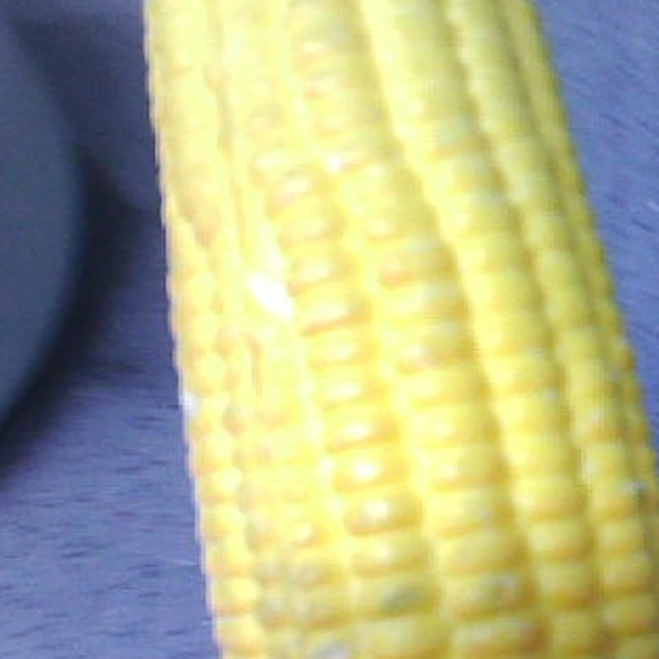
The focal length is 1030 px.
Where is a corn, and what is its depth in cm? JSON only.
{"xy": [448, 599], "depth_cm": 8.9}
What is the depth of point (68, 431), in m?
0.366
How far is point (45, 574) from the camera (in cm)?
34.5
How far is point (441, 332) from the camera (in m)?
0.092
